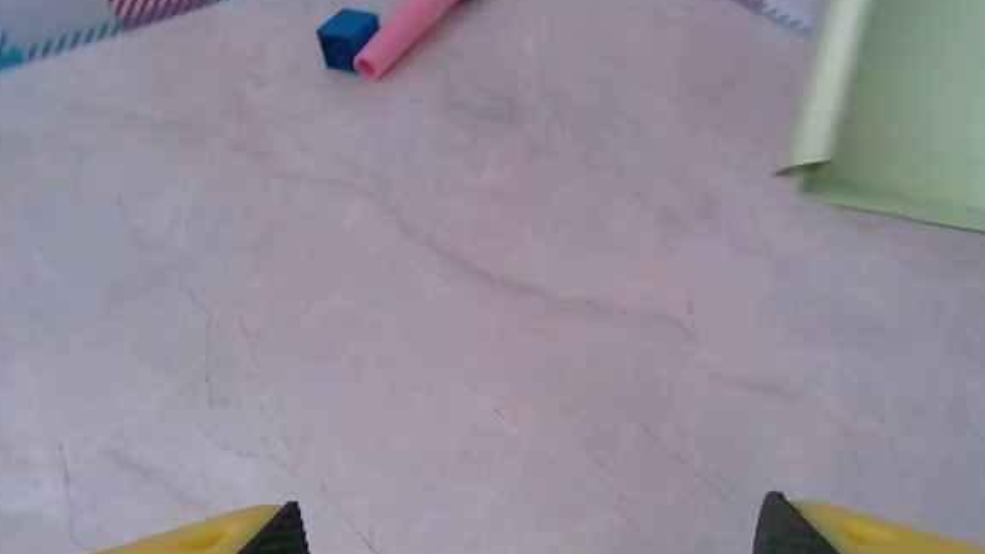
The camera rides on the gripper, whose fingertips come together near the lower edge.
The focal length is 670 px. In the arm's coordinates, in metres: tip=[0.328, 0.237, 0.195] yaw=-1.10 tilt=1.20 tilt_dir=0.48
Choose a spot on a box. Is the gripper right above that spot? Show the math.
Box: pixel (956, 67)
Where the gripper would land: below the image
Error right in the image ≈ 0.084 m
Error up in the image ≈ 0.084 m
Image right, in the arm's axes = (cos(yaw), sin(yaw)) = (cos(-1.10), sin(-1.10)) = (0.454, -0.891)
Image up, in the arm's axes = (-sin(yaw), cos(yaw)) = (0.891, 0.454)
Move = error right × image right + error up × image up = 0.084 × (0.454, -0.891) + 0.084 × (0.891, 0.454) = (0.113, -0.037) m
Target = tip + move = (0.328, 0.237) + (0.113, -0.037) = (0.441, 0.200) m
Distance to move = √(0.113² + (-0.037)²) = 0.119 m
Lined up (within 0.02 m)? 0.119 ≥ 0.02, so no
